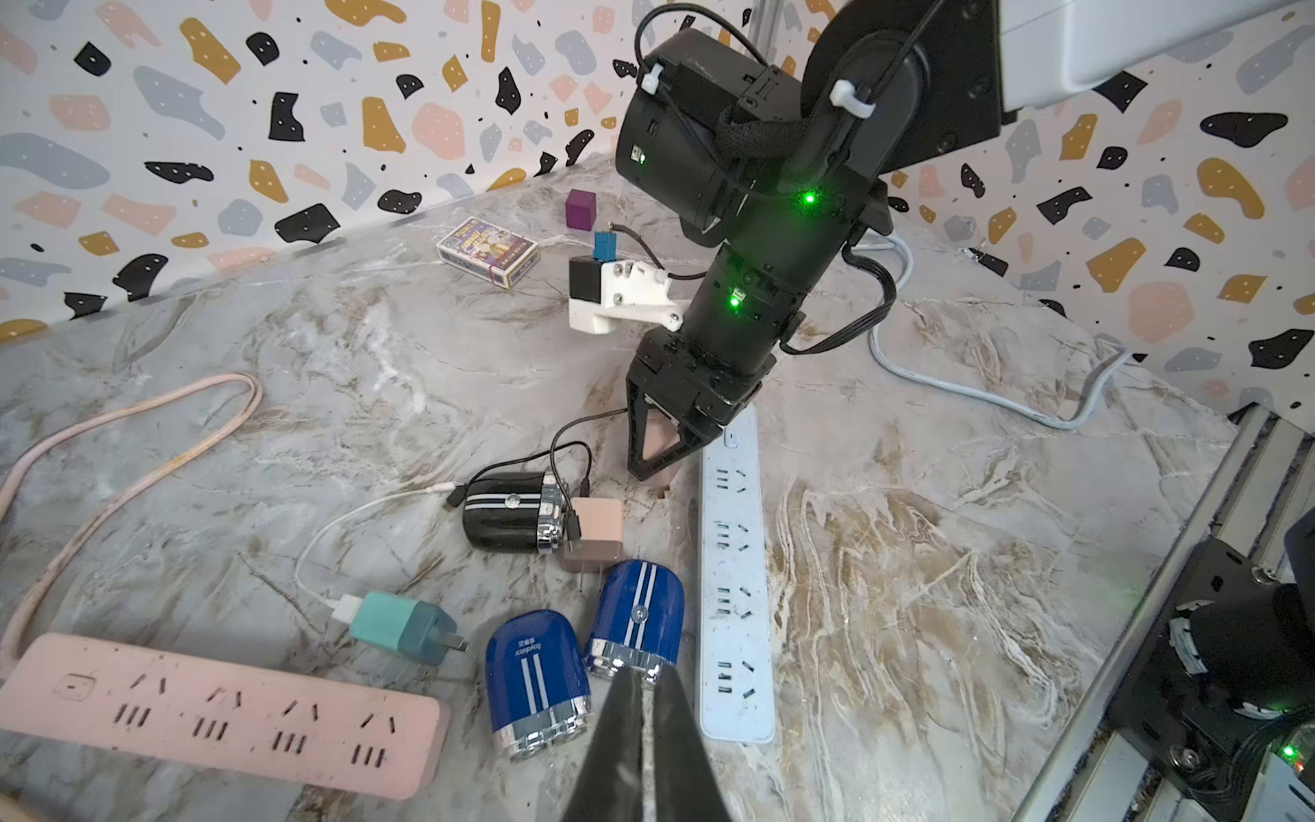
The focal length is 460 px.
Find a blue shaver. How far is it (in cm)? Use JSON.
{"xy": [637, 626], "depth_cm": 28.1}
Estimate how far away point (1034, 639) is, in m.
0.327
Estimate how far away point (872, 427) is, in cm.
42.0
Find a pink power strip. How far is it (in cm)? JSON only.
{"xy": [214, 712], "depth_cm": 24.1}
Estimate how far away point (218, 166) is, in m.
0.424
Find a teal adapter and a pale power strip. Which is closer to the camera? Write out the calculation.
Teal adapter: at (398, 626), depth ≈ 26.3 cm
Pale power strip: at (736, 590), depth ≈ 30.2 cm
Comparison: 26.3 < 30.2
Closer to the camera: teal adapter
